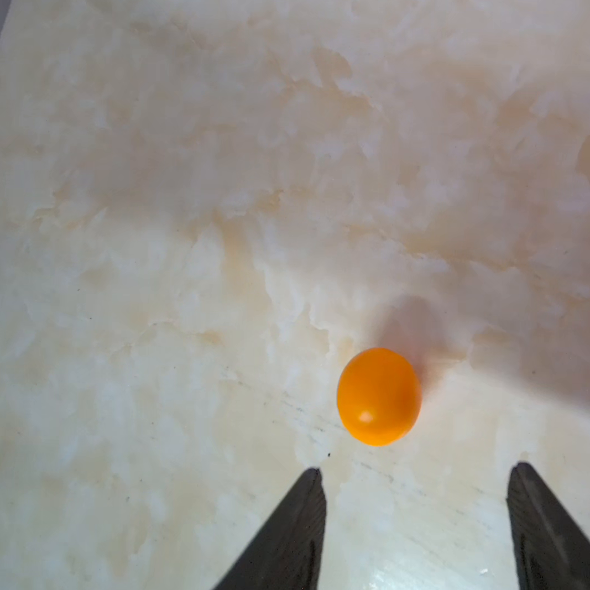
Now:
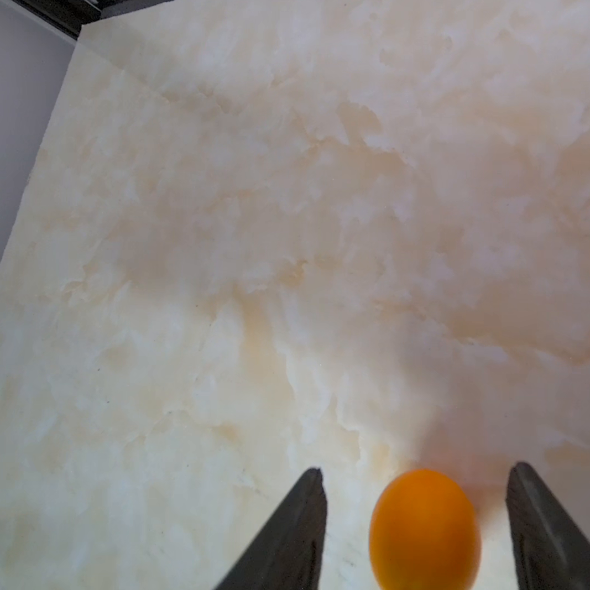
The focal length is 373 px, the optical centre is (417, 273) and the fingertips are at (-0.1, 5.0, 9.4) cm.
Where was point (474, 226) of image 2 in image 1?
[428, 164]
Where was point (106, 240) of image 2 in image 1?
[77, 168]
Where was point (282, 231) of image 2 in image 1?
[259, 163]
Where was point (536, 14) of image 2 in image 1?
out of view
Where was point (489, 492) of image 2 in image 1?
[430, 368]
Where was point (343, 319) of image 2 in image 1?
[316, 240]
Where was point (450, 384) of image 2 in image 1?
[404, 289]
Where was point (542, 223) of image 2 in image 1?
[481, 162]
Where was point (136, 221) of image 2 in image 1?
[109, 150]
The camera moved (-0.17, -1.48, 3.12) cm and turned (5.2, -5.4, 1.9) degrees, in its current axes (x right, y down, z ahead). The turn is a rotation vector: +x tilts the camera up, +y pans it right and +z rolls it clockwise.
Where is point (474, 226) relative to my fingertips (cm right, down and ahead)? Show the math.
Same point in image 1: (428, 164)
Lens distortion: small, but non-square pixels can throw off triangulation
Depth by eye ≈ 13.7 cm
Right of the camera = (x - centre x) * depth / focal length = (474 - 417) * 13.7 / 373 = 2.1 cm
Down from the camera = (y - centre y) * depth / focal length = (226 - 273) * 13.7 / 373 = -1.7 cm
Offset = (right, down, depth) - fingertips = (2.1, -1.7, 13.7) - (-0.1, 5.0, 9.4) = (2.2, -6.7, 4.3) cm
Between the fingers? no
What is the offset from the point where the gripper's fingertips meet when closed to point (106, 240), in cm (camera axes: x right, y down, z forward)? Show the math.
Same point in image 1: (77, 168)
Lens distortion: small
Corrected for the turn = (77, 168) rotated by (-5.2, 5.4, -1.9) degrees = (139, 220)
Shift in x = 139 - 106 = 33 px
Pixels from centre = 139 - 417 = -278 px
Depth = (focal length * move right - pixels from centre * move ahead) / shift = (373 * (-0.17) - (-278) * 3.12) / 33 = (-63.41 - (-867.36)) / 33 = 803.95 / 33 = 24.4 cm
Right of the camera ≈ -20.3 cm
Down from the camera ≈ -2.0 cm
Offset = (right, down, depth) - fingertips = (-20.3, -2.0, 24.4) - (-0.1, 5.0, 9.4) = (-20.2, -7.0, 15.0) cm
Between the fingers? no
